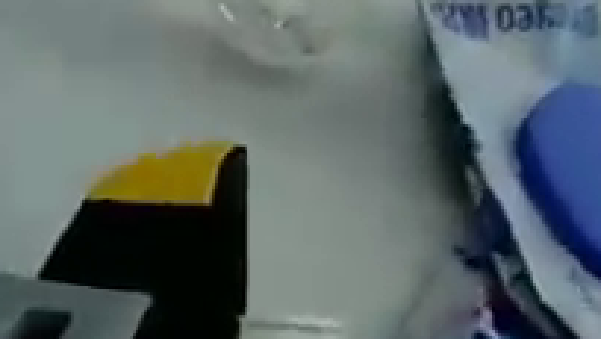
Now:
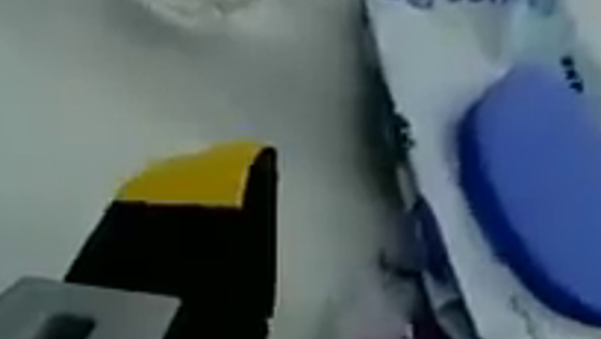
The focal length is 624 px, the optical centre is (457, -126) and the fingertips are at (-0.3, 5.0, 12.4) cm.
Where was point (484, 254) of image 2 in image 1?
[544, 237]
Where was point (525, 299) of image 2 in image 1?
[581, 272]
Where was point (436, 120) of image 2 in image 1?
[497, 128]
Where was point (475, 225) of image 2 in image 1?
[536, 212]
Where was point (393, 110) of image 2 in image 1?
[460, 122]
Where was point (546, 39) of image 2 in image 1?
[590, 58]
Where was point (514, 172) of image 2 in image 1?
[567, 168]
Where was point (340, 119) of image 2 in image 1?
[416, 134]
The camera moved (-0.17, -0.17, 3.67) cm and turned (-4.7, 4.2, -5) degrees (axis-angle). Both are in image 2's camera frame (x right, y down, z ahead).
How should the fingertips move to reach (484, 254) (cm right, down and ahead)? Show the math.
Match in image 1: (544, 237)
Lens distortion: significant, but it mostly cancels in the depth
Without the rotation = (544, 237) rotated by (4.7, -4.2, 5) degrees = (467, 174)
Disparity in y = 174 - 254 = -80 px
Pixels from centre = 174 - (-126) = 300 px
Depth = (focal length · move down - pixels from centre · move ahead) / disparity = (624 · (-0.17) - 300 · 3.67) / (-80) = (-106.08 - 1101) / (-80) = -1207.08 / (-80) = 15.1 cm
Right of the camera ≈ 0.8 cm
Down from the camera ≈ 10.6 cm
Offset = (right, down, depth) - fingertips = (0.8, 10.6, 15.1) - (-0.3, 5.0, 12.4) = (1.1, 5.6, 2.7) cm
Would closing now pinch that exact spot? no
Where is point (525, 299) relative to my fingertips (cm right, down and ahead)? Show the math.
Match in image 1: (581, 272)
Lens distortion: significant, but it mostly cancels in the depth
Without the rotation = (581, 272) rotated by (4.7, -4.2, 5) degrees = (499, 207)
Disparity in y = 207 - 299 = -92 px
Pixels from centre = 207 - (-126) = 333 px
Depth = (focal length · move down - pixels from centre · move ahead) / disparity = (624 · (-0.17) - 333 · 3.67) / (-92) = (-106.08 - 1222.11) / (-92) = -1328.19 / (-92) = 14.4 cm
Right of the camera ≈ 1.9 cm
Down from the camera ≈ 11.8 cm
Offset = (right, down, depth) - fingertips = (1.9, 11.8, 14.4) - (-0.3, 5.0, 12.4) = (2.2, 6.8, 2.0) cm
Would closing now pinch that exact spot? no
